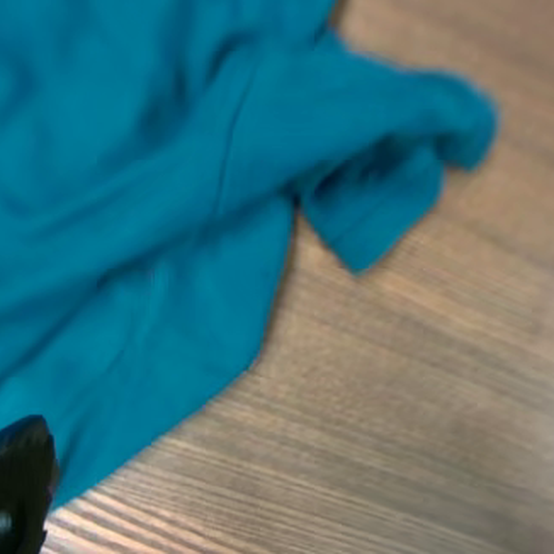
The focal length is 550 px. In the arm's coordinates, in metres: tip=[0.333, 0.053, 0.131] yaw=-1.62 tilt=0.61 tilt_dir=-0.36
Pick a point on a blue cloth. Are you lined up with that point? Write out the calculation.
Blue cloth: pixel (70, 111)
Spot straight below the gripper: (242, 371)
Offset right in the image ≈ -0.070 m
Offset up in the image ≈ 0.100 m
Image right, in the arm's axes = (cos(yaw), sin(yaw)) = (cos(-1.62), sin(-1.62)) = (-0.049, -0.999)
Image up, in the arm's axes = (-sin(yaw), cos(yaw)) = (0.999, -0.049)
Move = offset right · image right + offset up · image up = -0.070 · (-0.049, -0.999) + 0.100 · (0.999, -0.049) = (0.103, 0.065) m
Goal = tip + move = (0.333, 0.053) + (0.103, 0.065) = (0.436, 0.118) m
Distance to move = √(0.103² + 0.065²) = 0.122 m
Lined up (within 0.02 m)? 0.122 ≥ 0.02, so no
